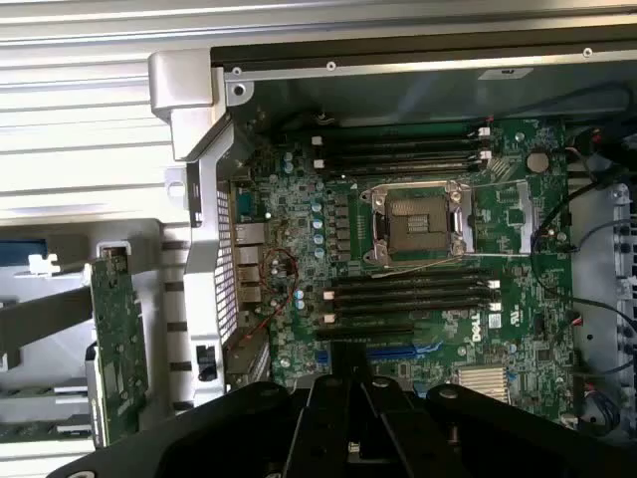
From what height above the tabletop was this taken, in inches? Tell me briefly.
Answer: It's 14.6 inches up.
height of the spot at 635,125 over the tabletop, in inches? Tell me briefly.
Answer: Its height is 1.5 inches.
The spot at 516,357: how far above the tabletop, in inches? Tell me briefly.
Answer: It's 0.0 inches up.
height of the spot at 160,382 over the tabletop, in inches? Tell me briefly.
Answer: Its height is 0.0 inches.
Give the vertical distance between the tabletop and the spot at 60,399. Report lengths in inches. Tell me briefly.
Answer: Its height is 0.6 inches.
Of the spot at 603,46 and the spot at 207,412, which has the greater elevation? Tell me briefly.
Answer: It's the spot at 207,412.
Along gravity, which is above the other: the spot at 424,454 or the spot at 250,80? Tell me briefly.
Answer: The spot at 424,454 is higher.
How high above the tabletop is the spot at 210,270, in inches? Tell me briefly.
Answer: It's 6.4 inches up.
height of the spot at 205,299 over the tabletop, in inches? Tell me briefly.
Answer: Its height is 6.4 inches.
